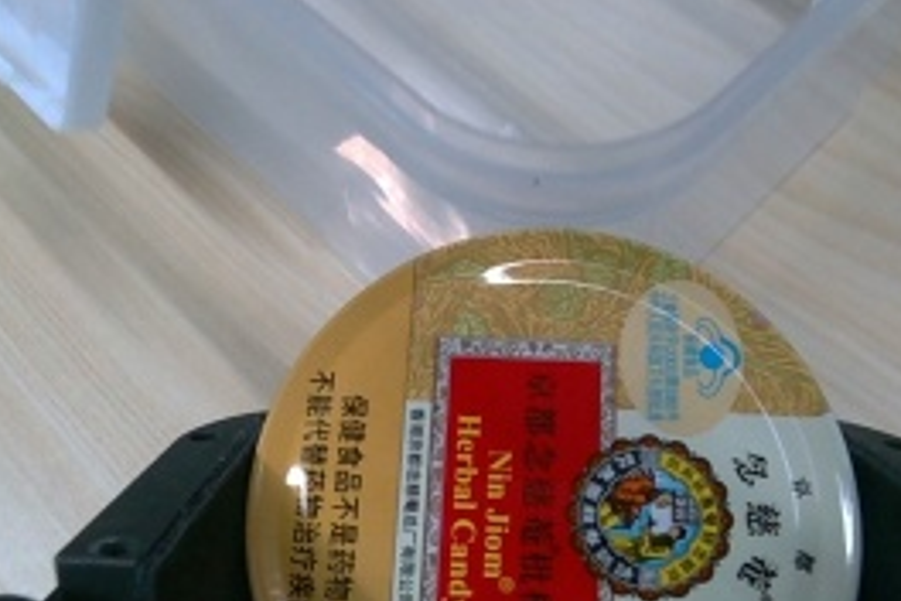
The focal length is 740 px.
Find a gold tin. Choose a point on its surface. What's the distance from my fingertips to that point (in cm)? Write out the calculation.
Where the fingertips would meet: at (521, 445), depth ≈ 11.2 cm
Gold tin: at (558, 548), depth ≈ 7.2 cm
Ahead = object depth − fingertip depth = 7.2 − 11.2 = -4.0 cm
Right of the fingertips ≈ 0.0 cm
Down from the fingertips ≈ 0.8 cm
Total distance = √(ahead² + right² + down²) = √((-4.0)² + 0.0² + 0.8²) = 4.1 cm
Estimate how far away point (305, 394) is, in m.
0.077
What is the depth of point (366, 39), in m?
0.258
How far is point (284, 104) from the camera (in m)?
0.249
